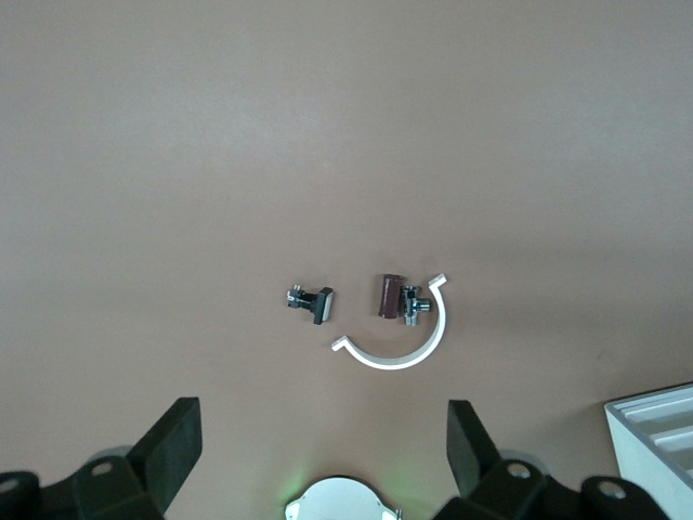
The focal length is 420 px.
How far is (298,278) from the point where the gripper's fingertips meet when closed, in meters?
0.479

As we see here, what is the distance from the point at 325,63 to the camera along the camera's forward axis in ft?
1.873

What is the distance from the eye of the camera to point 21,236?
0.655m

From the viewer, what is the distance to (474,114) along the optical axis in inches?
22.45

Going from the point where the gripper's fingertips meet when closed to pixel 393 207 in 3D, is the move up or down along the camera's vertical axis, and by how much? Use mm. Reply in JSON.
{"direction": "up", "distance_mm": 144}

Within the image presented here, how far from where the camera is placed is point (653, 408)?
610 millimetres

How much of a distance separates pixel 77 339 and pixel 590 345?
2.667 feet

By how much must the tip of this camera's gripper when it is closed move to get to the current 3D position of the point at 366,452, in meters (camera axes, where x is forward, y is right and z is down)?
(0.525, 0.038, 0.247)

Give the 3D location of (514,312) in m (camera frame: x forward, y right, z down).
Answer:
(0.623, 0.246, 0.071)

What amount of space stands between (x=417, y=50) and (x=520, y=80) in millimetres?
143

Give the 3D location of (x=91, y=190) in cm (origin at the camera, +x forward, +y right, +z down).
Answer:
(63.2, -39.2, -11.3)

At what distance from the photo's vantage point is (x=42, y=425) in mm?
723

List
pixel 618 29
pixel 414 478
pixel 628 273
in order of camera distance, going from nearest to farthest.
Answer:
pixel 618 29 → pixel 628 273 → pixel 414 478

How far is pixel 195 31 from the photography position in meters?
0.574

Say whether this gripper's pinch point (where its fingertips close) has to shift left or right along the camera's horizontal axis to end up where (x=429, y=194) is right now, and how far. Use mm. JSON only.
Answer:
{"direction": "right", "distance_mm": 123}

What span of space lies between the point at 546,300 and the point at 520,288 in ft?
0.141

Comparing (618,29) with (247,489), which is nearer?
(618,29)

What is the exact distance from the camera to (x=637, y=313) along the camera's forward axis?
61.1cm

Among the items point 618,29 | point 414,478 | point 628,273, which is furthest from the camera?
point 414,478

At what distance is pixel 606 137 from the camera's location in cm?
56.4

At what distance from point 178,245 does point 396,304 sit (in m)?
0.343

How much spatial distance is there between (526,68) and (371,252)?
32.3cm

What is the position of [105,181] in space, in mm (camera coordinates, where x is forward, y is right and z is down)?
(627, -368, -125)

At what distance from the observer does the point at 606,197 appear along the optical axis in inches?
22.84

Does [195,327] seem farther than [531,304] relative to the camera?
Yes

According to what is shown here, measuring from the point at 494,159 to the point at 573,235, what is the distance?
0.158 meters

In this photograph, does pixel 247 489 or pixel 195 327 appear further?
pixel 247 489
